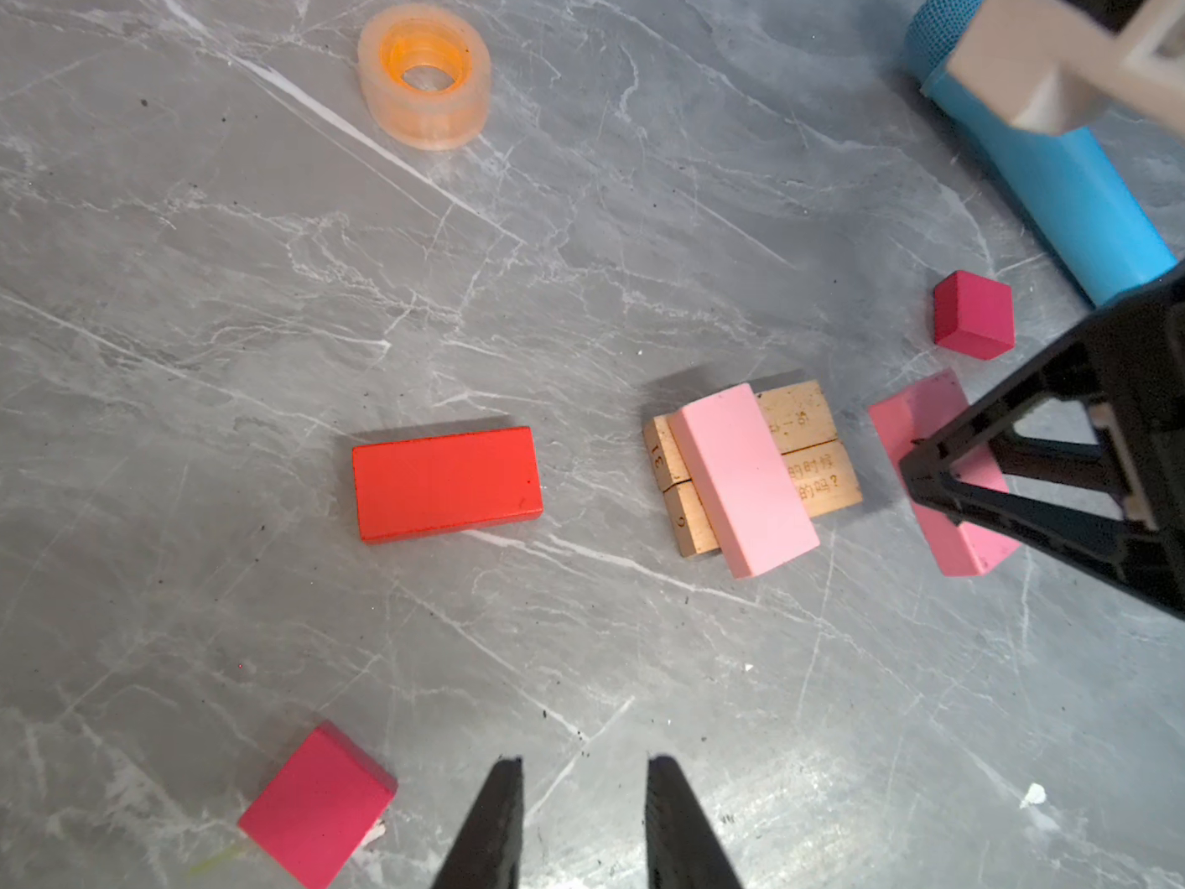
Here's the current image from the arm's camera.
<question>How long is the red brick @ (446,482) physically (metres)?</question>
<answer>approx. 0.060 m</answer>
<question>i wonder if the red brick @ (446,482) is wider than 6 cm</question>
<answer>no</answer>
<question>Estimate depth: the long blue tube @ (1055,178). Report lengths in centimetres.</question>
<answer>approx. 27.5 cm</answer>
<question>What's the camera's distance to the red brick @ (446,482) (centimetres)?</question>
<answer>approx. 19.0 cm</answer>
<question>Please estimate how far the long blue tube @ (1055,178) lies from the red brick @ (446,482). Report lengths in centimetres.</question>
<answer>approx. 32.0 cm</answer>
